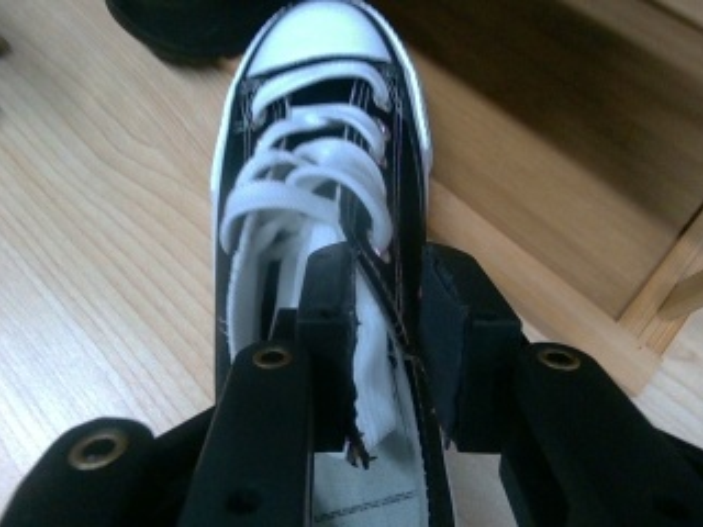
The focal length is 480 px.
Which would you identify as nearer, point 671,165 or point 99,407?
point 99,407

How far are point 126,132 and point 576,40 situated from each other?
246mm

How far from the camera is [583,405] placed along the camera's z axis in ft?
0.208

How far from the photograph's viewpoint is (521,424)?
6.6 cm

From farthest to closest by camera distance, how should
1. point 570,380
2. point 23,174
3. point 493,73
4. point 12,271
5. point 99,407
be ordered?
1. point 493,73
2. point 23,174
3. point 12,271
4. point 99,407
5. point 570,380

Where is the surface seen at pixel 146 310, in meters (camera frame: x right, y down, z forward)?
(-0.085, 0.020, 0.196)

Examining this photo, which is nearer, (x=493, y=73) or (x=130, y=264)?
(x=130, y=264)

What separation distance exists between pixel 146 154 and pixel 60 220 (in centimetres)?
4.9

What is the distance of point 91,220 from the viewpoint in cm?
21.2

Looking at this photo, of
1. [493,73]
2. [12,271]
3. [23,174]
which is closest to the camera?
[12,271]

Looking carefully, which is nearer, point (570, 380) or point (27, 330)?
point (570, 380)

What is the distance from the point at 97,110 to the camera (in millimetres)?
238

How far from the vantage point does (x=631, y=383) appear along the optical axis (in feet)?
0.605

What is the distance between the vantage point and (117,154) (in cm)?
22.7

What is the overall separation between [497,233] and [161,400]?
0.154 meters

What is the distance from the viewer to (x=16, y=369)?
0.184 m

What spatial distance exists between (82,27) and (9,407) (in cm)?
20.6

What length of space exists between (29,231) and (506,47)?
0.257 metres

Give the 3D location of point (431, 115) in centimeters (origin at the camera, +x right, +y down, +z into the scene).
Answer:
(4.0, -7.5, 24.1)

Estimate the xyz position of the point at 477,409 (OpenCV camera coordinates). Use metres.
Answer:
(0.021, 0.024, 0.079)

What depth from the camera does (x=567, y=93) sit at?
24.9 cm

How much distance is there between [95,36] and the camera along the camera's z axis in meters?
0.259

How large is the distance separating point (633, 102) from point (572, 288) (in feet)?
0.392
